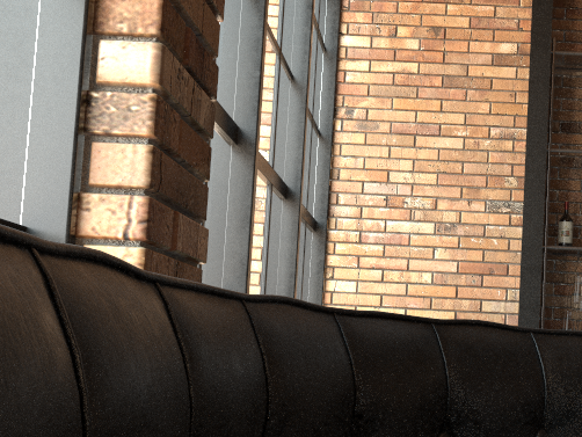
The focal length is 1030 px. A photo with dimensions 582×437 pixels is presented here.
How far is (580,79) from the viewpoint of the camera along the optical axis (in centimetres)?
629

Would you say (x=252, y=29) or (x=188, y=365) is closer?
(x=188, y=365)

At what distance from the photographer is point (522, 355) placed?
1.17m

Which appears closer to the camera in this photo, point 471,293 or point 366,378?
point 366,378

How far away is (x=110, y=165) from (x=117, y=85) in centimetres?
14

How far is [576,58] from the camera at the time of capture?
6300 millimetres

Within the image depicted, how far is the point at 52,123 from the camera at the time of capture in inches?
71.3

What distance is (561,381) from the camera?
1.20m

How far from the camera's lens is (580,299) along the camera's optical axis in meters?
5.85

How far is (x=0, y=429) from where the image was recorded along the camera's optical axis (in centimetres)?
31

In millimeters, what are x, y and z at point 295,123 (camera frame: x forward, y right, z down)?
(4777, 22, -436)

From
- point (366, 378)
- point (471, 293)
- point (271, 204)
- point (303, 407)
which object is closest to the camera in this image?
point (303, 407)

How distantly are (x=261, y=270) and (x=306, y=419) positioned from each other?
3436mm

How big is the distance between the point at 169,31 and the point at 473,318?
4.18 metres

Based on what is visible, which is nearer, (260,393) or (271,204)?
(260,393)

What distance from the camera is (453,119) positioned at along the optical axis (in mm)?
5945

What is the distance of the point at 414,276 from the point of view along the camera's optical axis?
5.86 meters

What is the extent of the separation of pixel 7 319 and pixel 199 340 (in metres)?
0.28

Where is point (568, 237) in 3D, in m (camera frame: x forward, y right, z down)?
(5.96, 1.64, 0.11)

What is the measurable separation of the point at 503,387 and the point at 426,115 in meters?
4.94

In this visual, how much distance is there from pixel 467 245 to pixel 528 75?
1.06 meters

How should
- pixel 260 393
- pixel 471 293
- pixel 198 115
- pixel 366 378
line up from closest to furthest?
pixel 260 393 < pixel 366 378 < pixel 198 115 < pixel 471 293

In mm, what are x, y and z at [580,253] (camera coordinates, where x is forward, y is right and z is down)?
(6139, 1765, 210)
